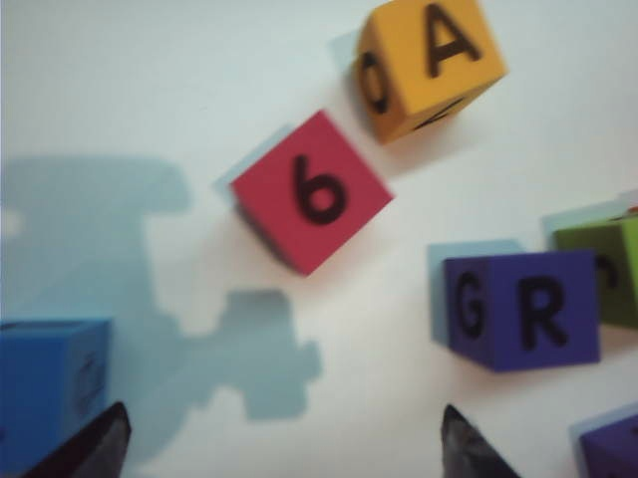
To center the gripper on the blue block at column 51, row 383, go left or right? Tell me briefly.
Should be left.
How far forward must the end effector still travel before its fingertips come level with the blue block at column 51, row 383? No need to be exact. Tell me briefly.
It's 0.06 meters.
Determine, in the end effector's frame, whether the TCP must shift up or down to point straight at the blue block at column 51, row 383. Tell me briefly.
You'd move down.
